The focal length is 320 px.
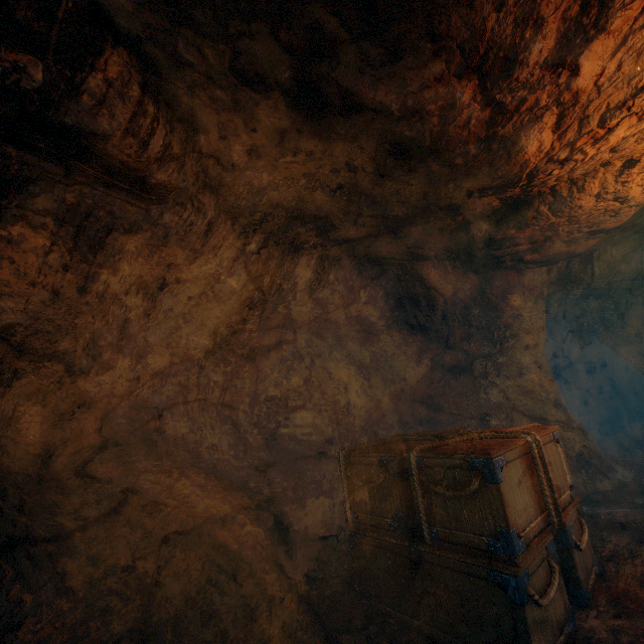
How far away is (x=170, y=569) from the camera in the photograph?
3.29 m

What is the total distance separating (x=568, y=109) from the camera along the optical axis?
114 inches

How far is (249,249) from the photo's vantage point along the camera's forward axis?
484 centimetres

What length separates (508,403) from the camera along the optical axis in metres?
7.54

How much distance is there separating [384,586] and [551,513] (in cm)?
197

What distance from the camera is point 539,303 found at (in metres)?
7.76

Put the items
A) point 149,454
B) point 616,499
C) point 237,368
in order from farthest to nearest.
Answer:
point 616,499
point 237,368
point 149,454

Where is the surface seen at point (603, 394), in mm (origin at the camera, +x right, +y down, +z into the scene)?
(13552, 3515, 15516)

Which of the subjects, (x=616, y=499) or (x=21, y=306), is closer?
(x=21, y=306)

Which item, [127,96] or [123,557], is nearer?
[127,96]

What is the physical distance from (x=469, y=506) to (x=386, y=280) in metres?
4.94

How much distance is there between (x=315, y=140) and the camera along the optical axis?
3502 millimetres

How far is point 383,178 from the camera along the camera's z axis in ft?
12.6

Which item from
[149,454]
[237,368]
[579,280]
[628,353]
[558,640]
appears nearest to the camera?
[558,640]

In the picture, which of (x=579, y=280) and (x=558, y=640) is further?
(x=579, y=280)

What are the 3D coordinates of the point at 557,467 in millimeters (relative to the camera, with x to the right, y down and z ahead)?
(2883, 1776, 3934)

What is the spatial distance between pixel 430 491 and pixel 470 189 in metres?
3.48

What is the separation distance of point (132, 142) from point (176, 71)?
28.1 inches

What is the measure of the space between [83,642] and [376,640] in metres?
2.61

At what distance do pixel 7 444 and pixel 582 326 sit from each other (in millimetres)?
15331

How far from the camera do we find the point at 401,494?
3617mm

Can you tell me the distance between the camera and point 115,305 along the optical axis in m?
3.87

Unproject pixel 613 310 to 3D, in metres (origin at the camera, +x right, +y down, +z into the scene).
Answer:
(9.36, -0.37, 10.34)
